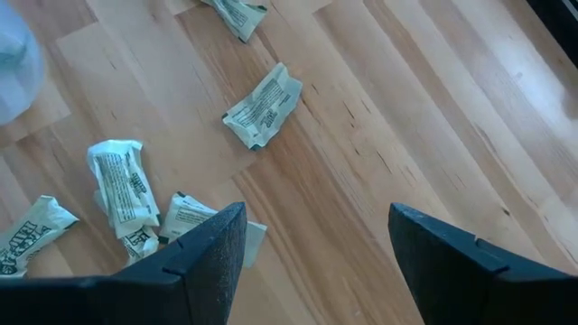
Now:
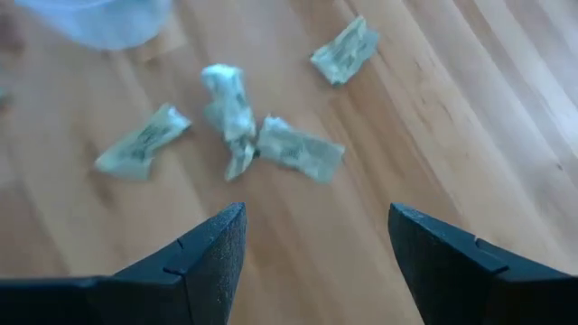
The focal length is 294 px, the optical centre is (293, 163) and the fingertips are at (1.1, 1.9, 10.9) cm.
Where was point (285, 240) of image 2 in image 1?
out of view
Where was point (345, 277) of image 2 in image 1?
out of view
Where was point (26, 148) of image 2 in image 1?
out of view
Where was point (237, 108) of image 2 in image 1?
[132, 194]
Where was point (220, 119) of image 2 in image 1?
[110, 212]
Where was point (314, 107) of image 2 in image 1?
[230, 177]
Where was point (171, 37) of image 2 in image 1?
[50, 107]
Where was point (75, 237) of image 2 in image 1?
out of view
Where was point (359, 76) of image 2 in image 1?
[282, 133]
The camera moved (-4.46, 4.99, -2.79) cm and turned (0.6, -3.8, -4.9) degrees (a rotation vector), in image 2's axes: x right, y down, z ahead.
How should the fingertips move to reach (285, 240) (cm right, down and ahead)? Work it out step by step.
Same point in image 1: out of view, so can't triangulate
Depth by eye ≈ 20.2 cm
Right of the camera = (x - centre x) · depth / focal length = (285 - 293) · 20.2 / 294 = -0.5 cm
Down from the camera = (y - centre y) · depth / focal length = (240 - 163) · 20.2 / 294 = 5.3 cm
From the fingertips = (right, down, depth) - fingertips = (-0.5, 5.3, 20.2) - (1.1, 1.9, 10.9) = (-1.6, 3.4, 9.3) cm
Would closing now pinch that exact spot? no
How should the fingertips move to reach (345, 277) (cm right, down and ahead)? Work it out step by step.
Same point in image 1: out of view, so can't triangulate
Depth by eye ≈ 20.2 cm
Right of the camera = (x - centre x) · depth / focal length = (345 - 293) · 20.2 / 294 = 3.6 cm
Down from the camera = (y - centre y) · depth / focal length = (277 - 163) · 20.2 / 294 = 7.8 cm
From the fingertips = (right, down, depth) - fingertips = (3.6, 7.8, 20.2) - (1.1, 1.9, 10.9) = (2.5, 5.9, 9.3) cm
Would closing now pinch that exact spot? no
